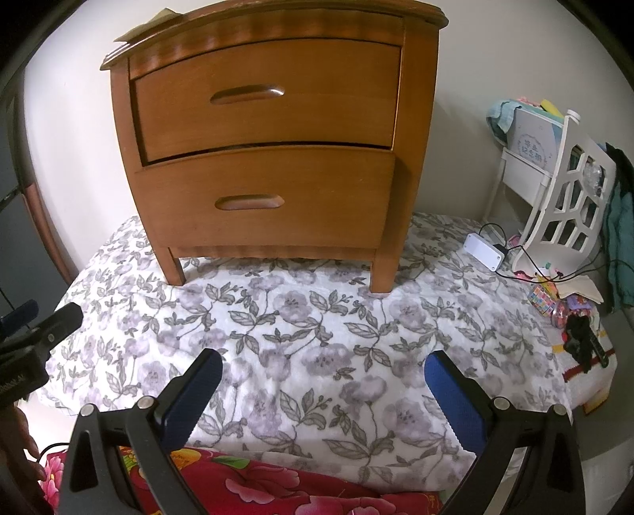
Q1. Point (359,275) is it farther from camera than point (369,480)?
A1. Yes

Q2. How much depth separates point (339,226) from point (484,207)?
A2. 35.6 centimetres

Q3. Determine the distance from point (392,480) to point (396,88).
A3. 48.1 centimetres

Q4. Does point (205,276) lie farther from the camera than point (396,88)?
A4. Yes

